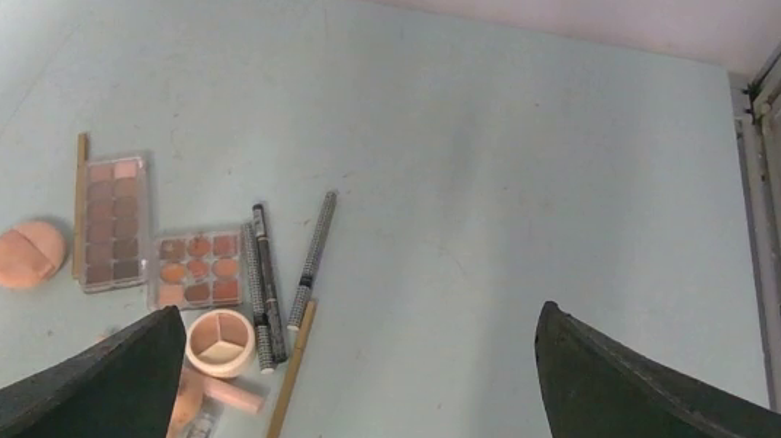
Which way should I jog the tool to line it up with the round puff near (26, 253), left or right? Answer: Left.
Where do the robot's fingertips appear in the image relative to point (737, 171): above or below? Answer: In the image, the robot's fingertips are below point (737, 171).
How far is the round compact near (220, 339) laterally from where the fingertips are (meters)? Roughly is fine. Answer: Best guess: 0.10 m left.
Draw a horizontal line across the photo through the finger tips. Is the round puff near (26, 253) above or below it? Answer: The round puff near (26, 253) appears above the finger tips in the photo.
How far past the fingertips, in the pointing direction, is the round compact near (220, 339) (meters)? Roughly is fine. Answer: I'd say 0.15 m.
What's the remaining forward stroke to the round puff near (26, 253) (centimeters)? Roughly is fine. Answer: That'd be 22 cm.
